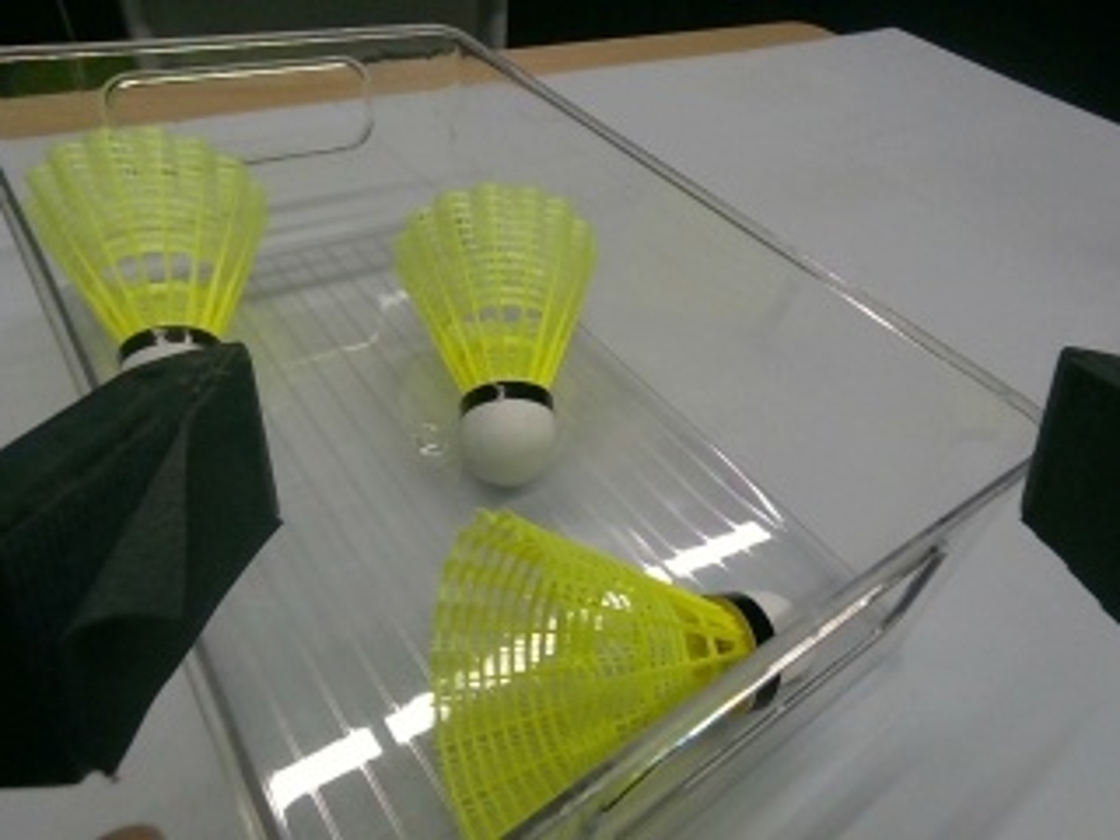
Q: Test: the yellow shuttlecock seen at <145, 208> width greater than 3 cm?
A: Yep
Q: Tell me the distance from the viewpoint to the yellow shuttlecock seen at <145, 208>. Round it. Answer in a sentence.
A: The distance between the lens and the yellow shuttlecock seen at <145, 208> is 21 cm.
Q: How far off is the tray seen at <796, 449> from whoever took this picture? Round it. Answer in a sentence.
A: The distance between the lens and the tray seen at <796, 449> is 22 cm.
